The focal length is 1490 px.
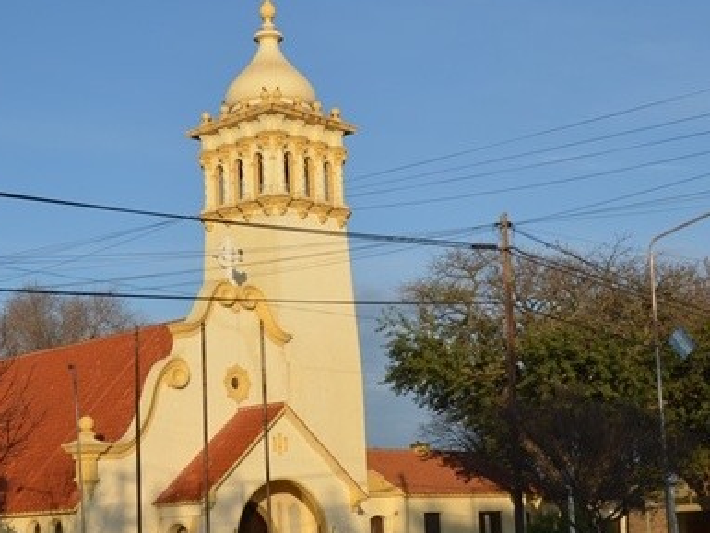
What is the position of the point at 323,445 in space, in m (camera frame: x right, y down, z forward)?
(-0.98, 5.58, 46.20)

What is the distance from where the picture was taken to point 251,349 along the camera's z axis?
47.3 m

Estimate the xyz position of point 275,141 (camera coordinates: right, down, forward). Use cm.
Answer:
(-257, -406, 4828)

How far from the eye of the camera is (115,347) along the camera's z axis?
48.9 metres

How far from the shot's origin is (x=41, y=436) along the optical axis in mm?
46227

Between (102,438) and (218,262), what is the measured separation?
7.93 meters

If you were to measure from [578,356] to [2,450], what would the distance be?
58.0 feet

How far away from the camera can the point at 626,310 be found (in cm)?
5032

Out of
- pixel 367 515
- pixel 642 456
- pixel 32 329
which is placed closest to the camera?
pixel 642 456

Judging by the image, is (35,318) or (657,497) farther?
(35,318)

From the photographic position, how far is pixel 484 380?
157 ft

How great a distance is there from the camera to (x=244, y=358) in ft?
154

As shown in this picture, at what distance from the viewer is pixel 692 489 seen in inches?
2199

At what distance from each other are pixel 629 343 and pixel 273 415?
1144 centimetres

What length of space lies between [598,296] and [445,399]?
262 inches

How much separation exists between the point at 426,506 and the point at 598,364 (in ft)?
33.7

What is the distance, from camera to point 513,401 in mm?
31554

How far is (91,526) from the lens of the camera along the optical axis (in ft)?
136

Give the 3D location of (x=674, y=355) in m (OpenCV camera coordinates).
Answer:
(10.10, 2.81, 47.20)

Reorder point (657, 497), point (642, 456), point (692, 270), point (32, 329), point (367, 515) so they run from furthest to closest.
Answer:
1. point (32, 329)
2. point (692, 270)
3. point (367, 515)
4. point (657, 497)
5. point (642, 456)

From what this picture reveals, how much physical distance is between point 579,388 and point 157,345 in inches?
521

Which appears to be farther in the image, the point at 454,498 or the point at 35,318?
the point at 35,318

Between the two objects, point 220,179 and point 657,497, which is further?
point 220,179
